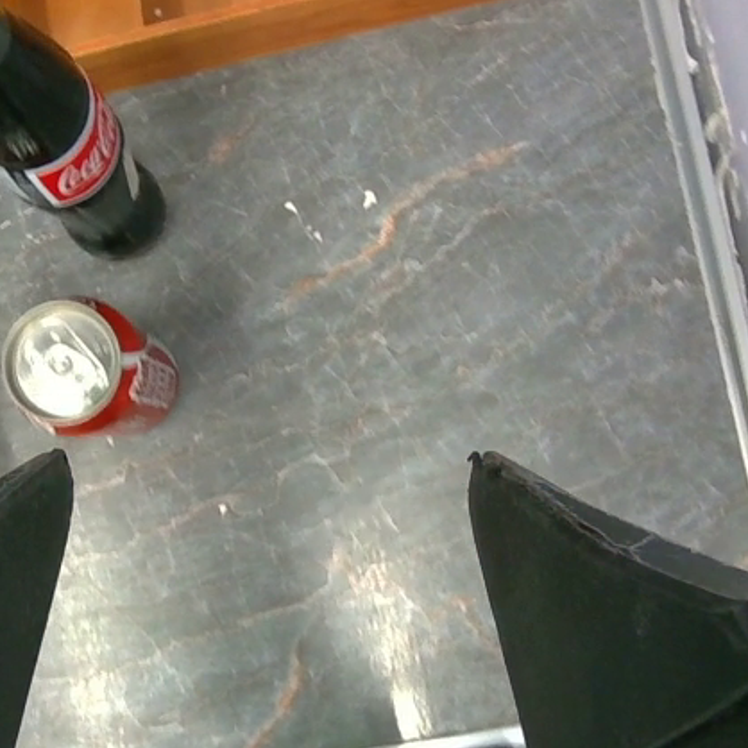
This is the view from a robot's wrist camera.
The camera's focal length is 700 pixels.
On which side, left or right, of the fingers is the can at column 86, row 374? left
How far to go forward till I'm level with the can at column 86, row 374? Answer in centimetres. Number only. 12.0
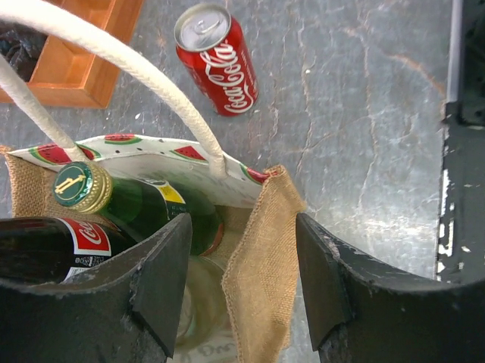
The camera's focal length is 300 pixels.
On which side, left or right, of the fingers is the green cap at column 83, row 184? left
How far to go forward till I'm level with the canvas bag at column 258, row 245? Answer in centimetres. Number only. 0.9
